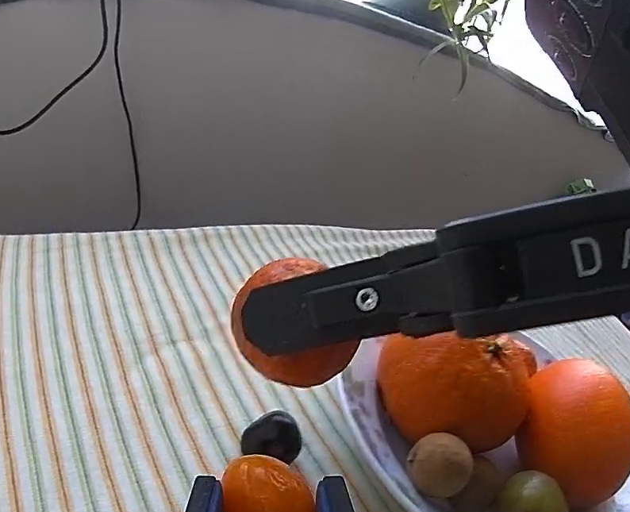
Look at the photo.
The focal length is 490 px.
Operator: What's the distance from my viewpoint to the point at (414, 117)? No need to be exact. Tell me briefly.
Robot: Relative to the camera, the point at (414, 117) sits at a depth of 25 in.
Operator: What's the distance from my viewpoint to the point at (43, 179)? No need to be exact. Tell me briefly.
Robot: Relative to the camera, the point at (43, 179) sits at a depth of 18 in.
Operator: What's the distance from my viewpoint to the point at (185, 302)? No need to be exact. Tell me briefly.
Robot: Relative to the camera, the point at (185, 302) sits at a depth of 10 in.
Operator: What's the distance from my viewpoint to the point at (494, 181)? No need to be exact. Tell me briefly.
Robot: Relative to the camera, the point at (494, 181) sits at a depth of 30 in.
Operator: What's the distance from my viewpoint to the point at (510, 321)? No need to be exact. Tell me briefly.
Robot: Relative to the camera, the point at (510, 321) sits at a depth of 3 in.
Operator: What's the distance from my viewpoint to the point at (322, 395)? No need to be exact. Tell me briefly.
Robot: Relative to the camera, the point at (322, 395) sits at a depth of 9 in.
